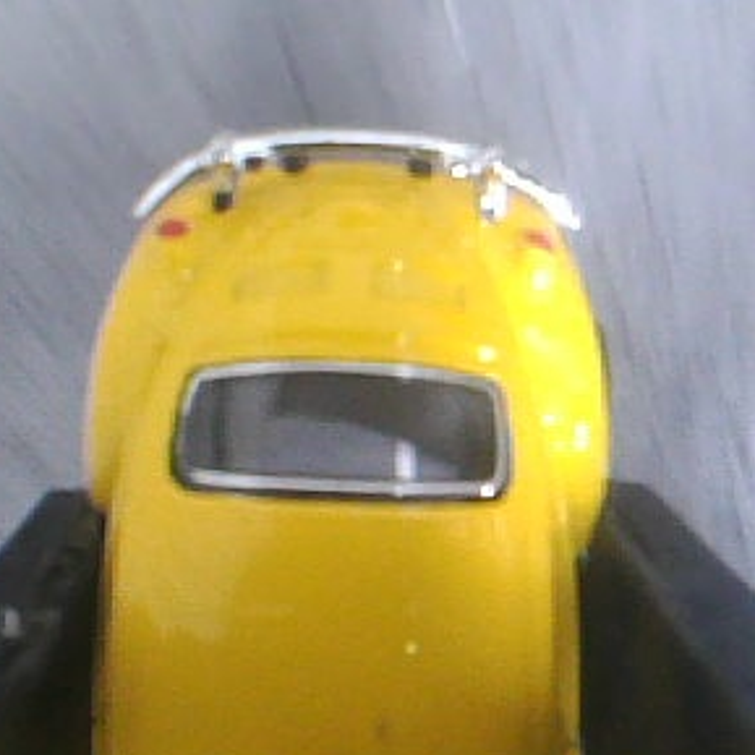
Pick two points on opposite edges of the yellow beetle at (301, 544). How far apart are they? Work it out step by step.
Physical size ≈ 3.7 cm
Opposite edges: (108, 544), (581, 544)
Size in the image = 581 - 108 = 473 px
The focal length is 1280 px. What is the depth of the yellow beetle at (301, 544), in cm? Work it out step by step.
Depth = focal length × physical size / size in the image = 1280 × 3.7 / 473 = 10.0 cm
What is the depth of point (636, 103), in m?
0.206
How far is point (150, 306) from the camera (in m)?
0.110
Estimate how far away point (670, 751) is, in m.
0.081
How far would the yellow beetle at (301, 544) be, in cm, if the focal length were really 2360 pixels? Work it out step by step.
Depth = focal length × physical size / size in the image = 2360 × 3.7 / 473 = 18.5 cm
